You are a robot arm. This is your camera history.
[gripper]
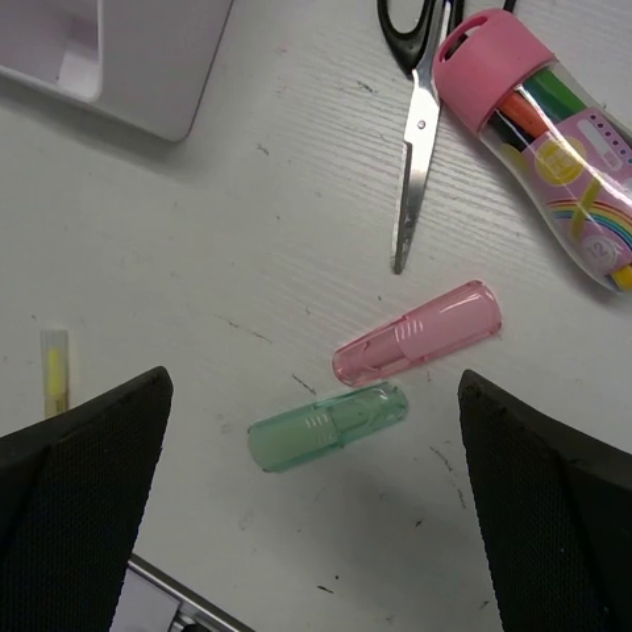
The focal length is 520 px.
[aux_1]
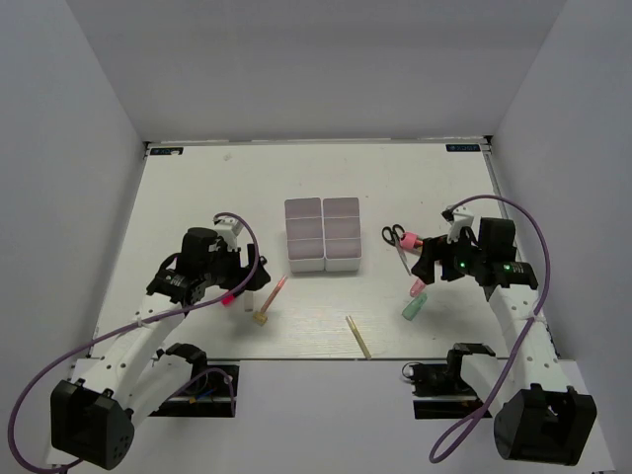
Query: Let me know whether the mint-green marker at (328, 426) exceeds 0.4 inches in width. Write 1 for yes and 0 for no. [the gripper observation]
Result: 1
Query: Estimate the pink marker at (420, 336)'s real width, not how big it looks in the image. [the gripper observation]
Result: 1.0 inches.
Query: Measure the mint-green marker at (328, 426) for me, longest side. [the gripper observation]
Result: 3.4 inches.
